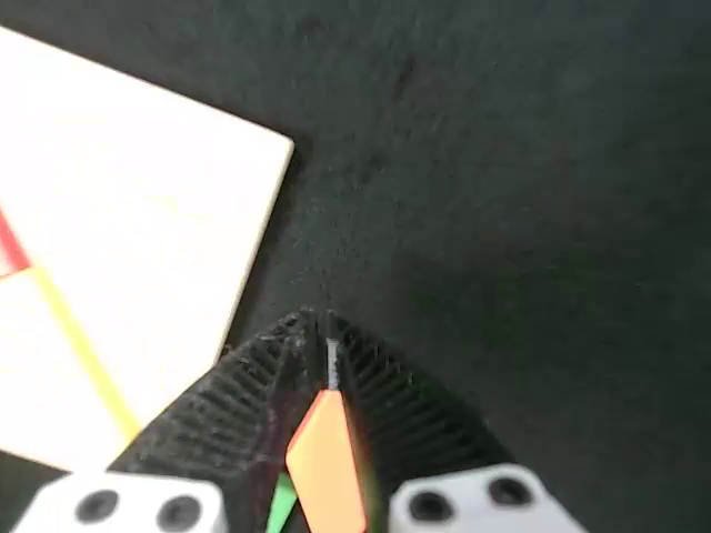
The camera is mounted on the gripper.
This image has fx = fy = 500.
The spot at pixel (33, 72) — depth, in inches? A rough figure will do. 6in
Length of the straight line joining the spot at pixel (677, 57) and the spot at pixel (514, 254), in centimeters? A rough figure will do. 7cm
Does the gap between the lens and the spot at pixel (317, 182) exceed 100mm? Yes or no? Yes
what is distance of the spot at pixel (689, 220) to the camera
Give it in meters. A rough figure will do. 0.16m
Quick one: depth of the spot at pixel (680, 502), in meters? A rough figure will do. 0.18m
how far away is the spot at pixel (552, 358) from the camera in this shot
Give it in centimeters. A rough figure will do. 16cm
